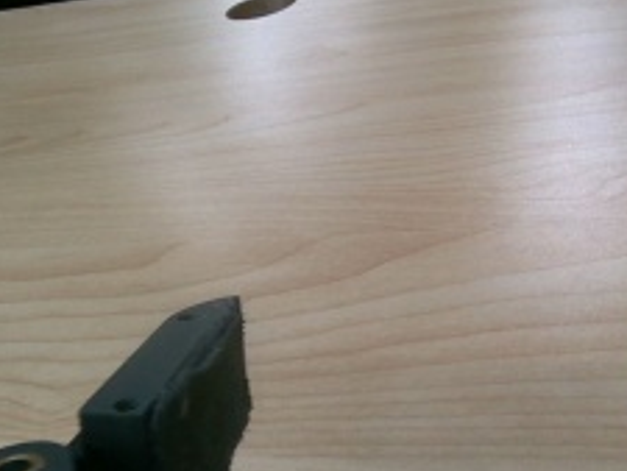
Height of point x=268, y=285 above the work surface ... 0 cm
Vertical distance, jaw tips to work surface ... 4 cm
